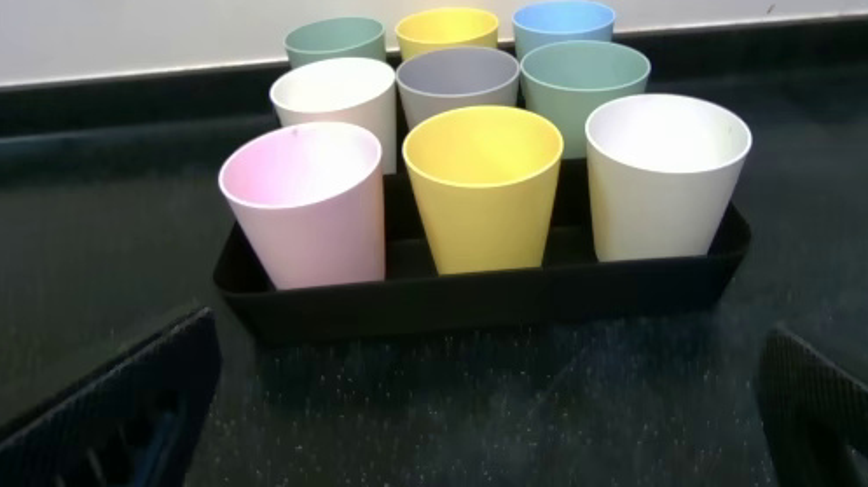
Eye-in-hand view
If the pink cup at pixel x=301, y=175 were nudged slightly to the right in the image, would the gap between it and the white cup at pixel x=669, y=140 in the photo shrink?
yes

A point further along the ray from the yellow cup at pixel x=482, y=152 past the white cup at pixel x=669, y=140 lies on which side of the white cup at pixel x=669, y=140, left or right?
right

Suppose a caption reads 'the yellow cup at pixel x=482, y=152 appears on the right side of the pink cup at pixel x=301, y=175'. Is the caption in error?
no

